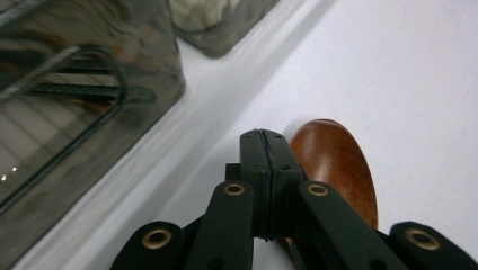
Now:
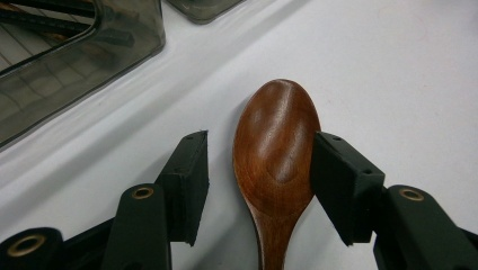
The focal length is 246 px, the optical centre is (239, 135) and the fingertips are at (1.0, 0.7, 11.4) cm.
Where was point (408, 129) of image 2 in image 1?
[458, 148]
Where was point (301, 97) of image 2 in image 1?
[343, 135]
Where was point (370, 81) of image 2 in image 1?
[408, 96]
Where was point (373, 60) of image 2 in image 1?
[407, 70]
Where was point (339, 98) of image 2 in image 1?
[379, 122]
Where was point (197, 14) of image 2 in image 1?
[214, 47]
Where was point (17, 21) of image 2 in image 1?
[42, 93]
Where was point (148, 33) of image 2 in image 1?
[167, 79]
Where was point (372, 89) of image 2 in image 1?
[412, 105]
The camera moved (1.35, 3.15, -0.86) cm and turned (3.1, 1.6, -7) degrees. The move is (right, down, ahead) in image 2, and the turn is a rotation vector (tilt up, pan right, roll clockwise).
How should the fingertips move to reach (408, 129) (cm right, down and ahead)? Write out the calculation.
Same point in image 1: (458, 148)
Lens distortion: small
Corrected for the turn = (458, 148) rotated by (-3.1, -1.6, 7) degrees = (444, 187)
Parallax in y = 187 - 129 = 58 px
Pixels from centre = 187 - 135 = 52 px
Depth = (focal length * move down - pixels from centre * move ahead) / parallax = (246 * 3.15 - 52 * (-0.86)) / 58 = (774.9 - (-44.72)) / 58 = 819.62 / 58 = 14.1 cm
Right of the camera = (x - centre x) * depth / focal length = (408 - 239) * 14.1 / 246 = 9.7 cm
Down from the camera = (y - centre y) * depth / focal length = (129 - 135) * 14.1 / 246 = -0.3 cm
From the fingertips = (right, down, depth) - fingertips = (9.7, -0.3, 14.1) - (1.0, 0.7, 11.4) = (8.7, -1.0, 2.7) cm
Between the fingers? no
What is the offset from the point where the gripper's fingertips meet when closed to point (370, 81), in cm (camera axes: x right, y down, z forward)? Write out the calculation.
Same point in image 1: (408, 96)
Lens distortion: small
Corrected for the turn = (408, 96) rotated by (-3.1, -1.6, 7) degrees = (400, 130)
Parallax in y = 130 - 81 = 49 px
Pixels from centre = 130 - 135 = -5 px
Depth = (focal length * move down - pixels from centre * move ahead) / parallax = (246 * 3.15 - (-5) * (-0.86)) / 49 = (774.9 - 4.3) / 49 = 770.6 / 49 = 15.7 cm
Right of the camera = (x - centre x) * depth / focal length = (370 - 239) * 15.7 / 246 = 8.4 cm
Down from the camera = (y - centre y) * depth / focal length = (81 - 135) * 15.7 / 246 = -3.4 cm
From the fingertips = (right, down, depth) - fingertips = (8.4, -3.4, 15.7) - (1.0, 0.7, 11.4) = (7.4, -4.1, 4.3) cm
Between the fingers? no
